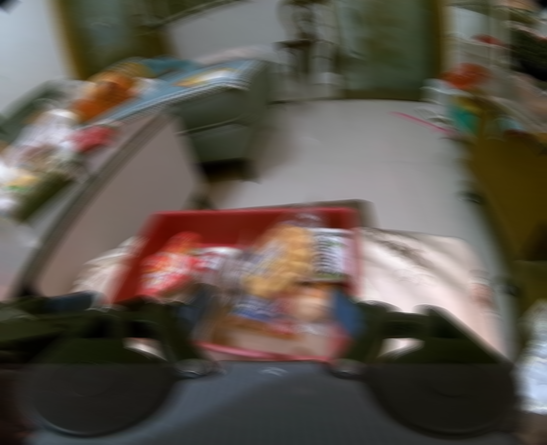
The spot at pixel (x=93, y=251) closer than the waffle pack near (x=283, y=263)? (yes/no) No.
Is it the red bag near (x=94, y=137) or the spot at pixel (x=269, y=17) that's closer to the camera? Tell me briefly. The red bag near (x=94, y=137), it seems.
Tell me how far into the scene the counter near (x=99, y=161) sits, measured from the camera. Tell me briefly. Estimated at 46.0 cm.
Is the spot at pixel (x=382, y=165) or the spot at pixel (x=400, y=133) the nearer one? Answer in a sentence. The spot at pixel (x=382, y=165) is nearer the lens.
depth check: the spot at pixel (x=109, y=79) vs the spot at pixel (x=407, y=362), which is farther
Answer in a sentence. It would be the spot at pixel (x=109, y=79).
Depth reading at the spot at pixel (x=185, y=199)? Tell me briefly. Maybe 74.7 cm.
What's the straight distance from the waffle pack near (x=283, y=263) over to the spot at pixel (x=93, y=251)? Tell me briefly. Looks like 39.7 cm.
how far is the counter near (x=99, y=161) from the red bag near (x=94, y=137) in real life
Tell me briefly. About 15.6 cm.
